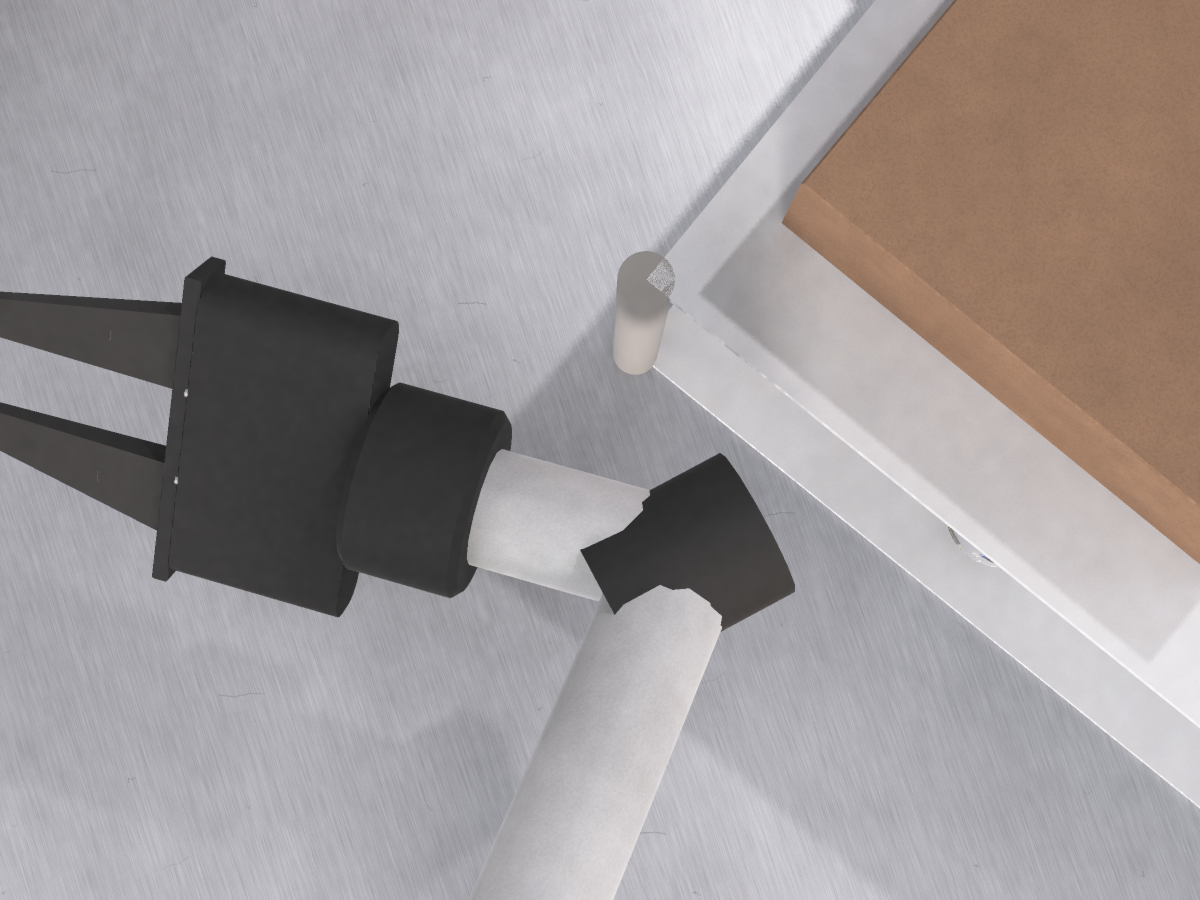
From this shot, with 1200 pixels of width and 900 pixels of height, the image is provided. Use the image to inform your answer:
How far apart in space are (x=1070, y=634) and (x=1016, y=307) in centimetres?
29.3

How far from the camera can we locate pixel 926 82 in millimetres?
607

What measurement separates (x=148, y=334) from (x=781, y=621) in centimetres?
35.2

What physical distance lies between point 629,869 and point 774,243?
32.5 centimetres

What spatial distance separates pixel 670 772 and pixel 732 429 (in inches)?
6.34

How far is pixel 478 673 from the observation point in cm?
85.4

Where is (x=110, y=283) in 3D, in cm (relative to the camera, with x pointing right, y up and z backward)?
(-23.0, 7.8, -86.8)

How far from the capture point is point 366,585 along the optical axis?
0.857m

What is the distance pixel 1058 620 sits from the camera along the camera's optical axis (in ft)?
2.790

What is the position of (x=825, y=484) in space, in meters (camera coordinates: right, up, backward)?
(0.104, -0.016, -0.855)

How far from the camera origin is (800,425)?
858mm

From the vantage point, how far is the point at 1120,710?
2.780ft

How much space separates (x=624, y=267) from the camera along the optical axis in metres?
0.667

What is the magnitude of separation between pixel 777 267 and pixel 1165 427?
15.0 centimetres

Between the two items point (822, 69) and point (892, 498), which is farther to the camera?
point (892, 498)

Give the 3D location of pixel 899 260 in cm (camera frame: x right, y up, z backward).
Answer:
(9.8, 6.2, -60.2)

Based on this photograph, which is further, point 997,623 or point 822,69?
point 997,623

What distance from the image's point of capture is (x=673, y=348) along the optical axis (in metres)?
0.860

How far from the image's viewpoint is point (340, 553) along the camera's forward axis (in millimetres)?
618

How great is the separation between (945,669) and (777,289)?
0.867ft
